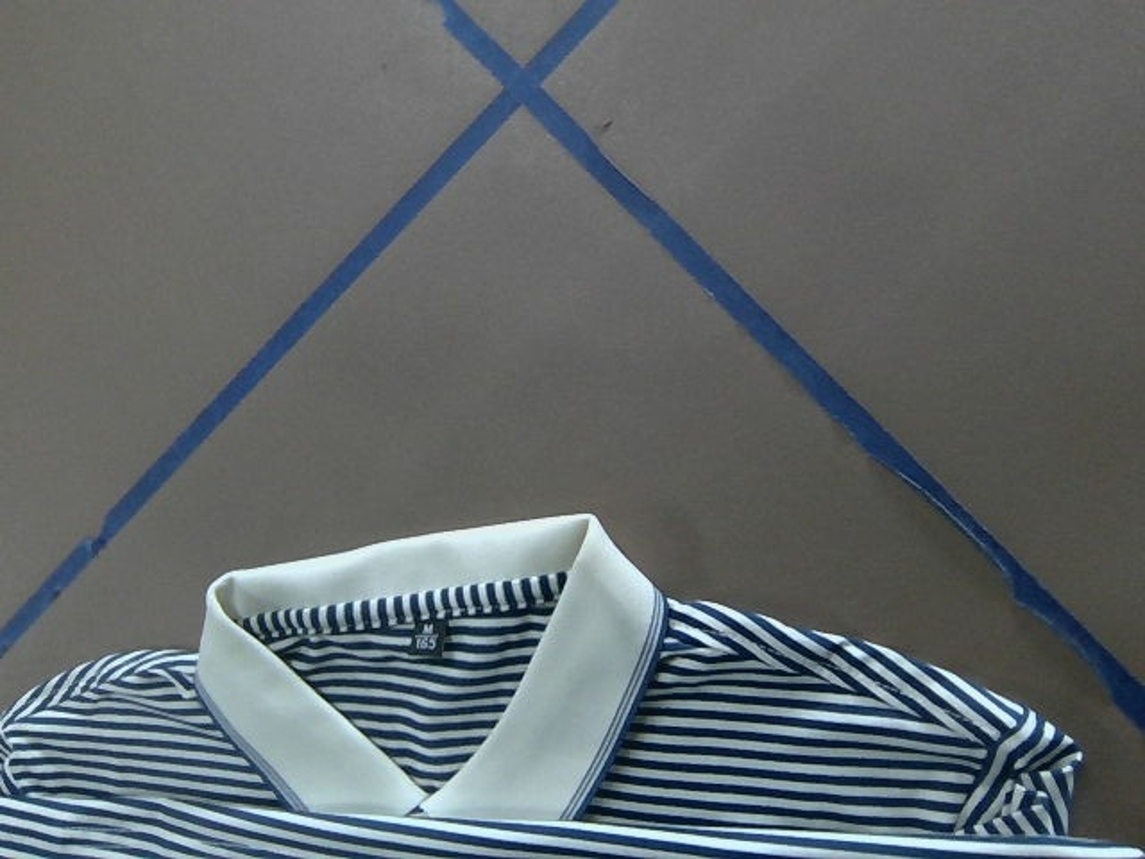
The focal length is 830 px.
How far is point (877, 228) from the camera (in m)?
0.288
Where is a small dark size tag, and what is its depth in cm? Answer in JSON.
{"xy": [426, 643], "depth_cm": 30.7}
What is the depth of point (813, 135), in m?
0.296
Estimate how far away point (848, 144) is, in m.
0.292
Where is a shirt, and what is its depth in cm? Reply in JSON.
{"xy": [491, 689], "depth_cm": 30.5}
